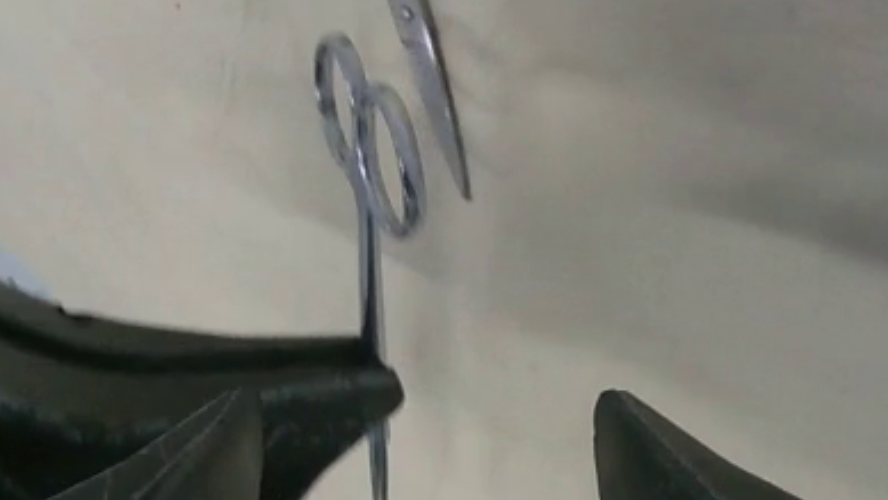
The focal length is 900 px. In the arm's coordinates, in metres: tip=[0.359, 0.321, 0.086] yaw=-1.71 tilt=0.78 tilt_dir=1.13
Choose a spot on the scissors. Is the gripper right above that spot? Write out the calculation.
Scissors: pixel (375, 101)
Where the gripper would land: (660, 238)
Offset right in the image ≈ -0.084 m
Offset up in the image ≈ 0.005 m
Image right, in the arm's axes = (cos(yaw), sin(yaw)) = (cos(-1.71), sin(-1.71)) = (-0.139, -0.990)
Image up, in the arm's axes = (-sin(yaw), cos(yaw)) = (0.990, -0.139)
Move = offset right * image right + offset up * image up = -0.084 * (-0.139, -0.990) + 0.005 * (0.990, -0.139) = (0.017, 0.082) m
New position = tip + move = (0.359, 0.321) + (0.017, 0.082) = (0.376, 0.403) m
Distance to move = sqrt(0.017^2 + 0.082^2) = 0.084 m
Lined up (within 0.02 m)? 0.084 >= 0.02, so no
